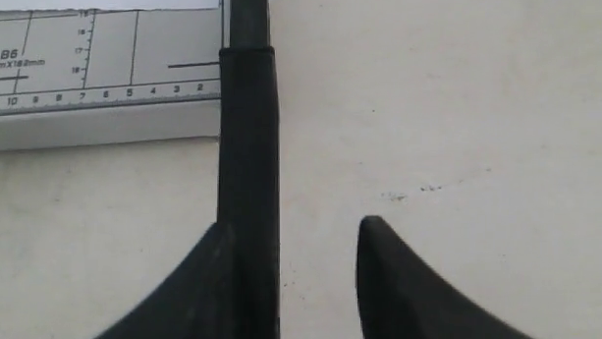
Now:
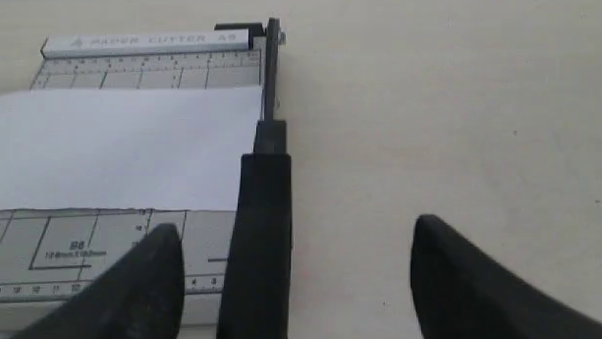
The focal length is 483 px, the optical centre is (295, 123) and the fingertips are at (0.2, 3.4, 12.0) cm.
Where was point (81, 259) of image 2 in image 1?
[15, 70]
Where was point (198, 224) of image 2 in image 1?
[155, 27]
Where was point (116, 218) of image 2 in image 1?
[53, 22]
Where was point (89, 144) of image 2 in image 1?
out of view
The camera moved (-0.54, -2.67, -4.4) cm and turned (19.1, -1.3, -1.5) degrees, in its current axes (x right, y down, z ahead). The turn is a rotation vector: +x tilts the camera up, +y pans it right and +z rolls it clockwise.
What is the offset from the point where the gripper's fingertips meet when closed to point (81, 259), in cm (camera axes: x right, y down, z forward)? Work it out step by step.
Same point in image 1: (15, 70)
Lens distortion: small
Corrected for the turn = (15, 70) rotated by (-19.1, 1.3, 1.5) degrees = (24, 225)
Shift in x = 24 - 81 = -57 px
Pixels from centre = 24 - 295 = -271 px
Depth = (focal length * move right - pixels from centre * move ahead) / shift = (483 * (-0.54) - (-271) * (-4.4)) / (-57) = (-260.82 - 1192.4) / (-57) = -1453.22 / (-57) = 25.5 cm
Right of the camera = (x - centre x) * depth / focal length = (81 - 295) * 25.5 / 483 = -11.3 cm
Down from the camera = (y - centre y) * depth / focal length = (259 - 123) * 25.5 / 483 = 7.2 cm
Offset = (right, down, depth) - fingertips = (-11.3, 7.2, 25.5) - (0.2, 3.4, 12.0) = (-11.5, 3.8, 13.5) cm
Between the fingers? no
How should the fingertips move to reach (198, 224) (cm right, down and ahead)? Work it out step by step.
Same point in image 1: (155, 27)
Lens distortion: small
Corrected for the turn = (155, 27) rotated by (-19.1, 1.3, 1.5) degrees = (169, 186)
Shift in y = 186 - 224 = -38 px
Pixels from centre = 186 - 123 = 63 px
Depth = (focal length * move down - pixels from centre * move ahead) / shift = (483 * (-2.67) - 63 * (-4.4)) / (-38) = (-1289.61 - (-277.2)) / (-38) = -1012.41 / (-38) = 26.6 cm
Right of the camera = (x - centre x) * depth / focal length = (198 - 295) * 26.6 / 483 = -5.3 cm
Down from the camera = (y - centre y) * depth / focal length = (224 - 123) * 26.6 / 483 = 5.6 cm
Offset = (right, down, depth) - fingertips = (-5.3, 5.6, 26.6) - (0.2, 3.4, 12.0) = (-5.5, 2.2, 14.6) cm
Between the fingers? no
